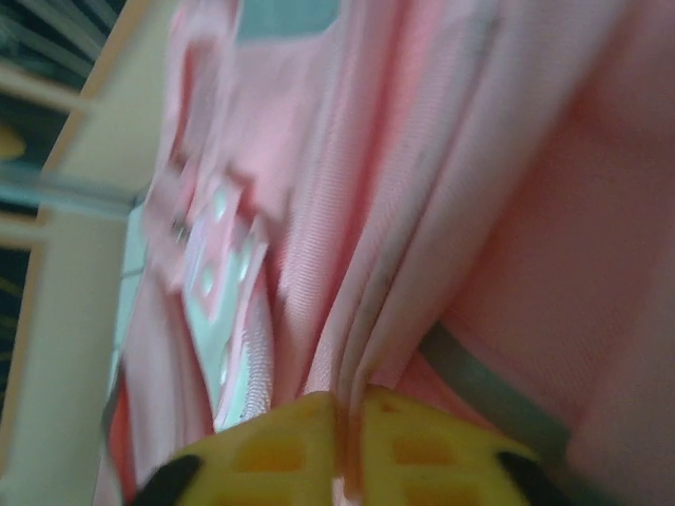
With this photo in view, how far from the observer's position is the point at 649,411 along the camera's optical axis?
0.220 ft

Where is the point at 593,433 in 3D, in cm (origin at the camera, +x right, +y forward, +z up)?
(4.5, 7.3, -3.1)

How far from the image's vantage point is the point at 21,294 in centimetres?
58.4

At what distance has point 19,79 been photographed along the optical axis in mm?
371

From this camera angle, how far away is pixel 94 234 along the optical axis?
25.26 inches

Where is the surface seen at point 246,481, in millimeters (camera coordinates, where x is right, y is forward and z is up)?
(-13, 61, -33)

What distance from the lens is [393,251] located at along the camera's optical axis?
92 mm

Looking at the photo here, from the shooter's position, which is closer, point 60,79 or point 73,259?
point 60,79

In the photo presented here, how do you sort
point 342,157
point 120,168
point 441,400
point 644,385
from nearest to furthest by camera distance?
point 644,385 → point 441,400 → point 342,157 → point 120,168

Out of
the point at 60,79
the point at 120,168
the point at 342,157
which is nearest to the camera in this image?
the point at 342,157

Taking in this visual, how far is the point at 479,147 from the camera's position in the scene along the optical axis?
0.082 metres

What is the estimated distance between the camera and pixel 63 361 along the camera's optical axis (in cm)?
59.8

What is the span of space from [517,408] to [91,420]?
2.251 ft

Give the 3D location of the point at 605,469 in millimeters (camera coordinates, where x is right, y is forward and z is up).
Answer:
(46, 70, -36)

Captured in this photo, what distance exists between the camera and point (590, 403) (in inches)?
2.93

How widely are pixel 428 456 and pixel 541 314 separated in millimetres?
36

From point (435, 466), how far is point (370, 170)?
0.075 meters

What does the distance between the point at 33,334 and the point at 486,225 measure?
0.689 metres

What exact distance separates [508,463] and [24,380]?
69.9 centimetres

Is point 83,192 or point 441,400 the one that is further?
point 83,192

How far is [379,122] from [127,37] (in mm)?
286

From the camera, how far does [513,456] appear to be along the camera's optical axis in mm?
65
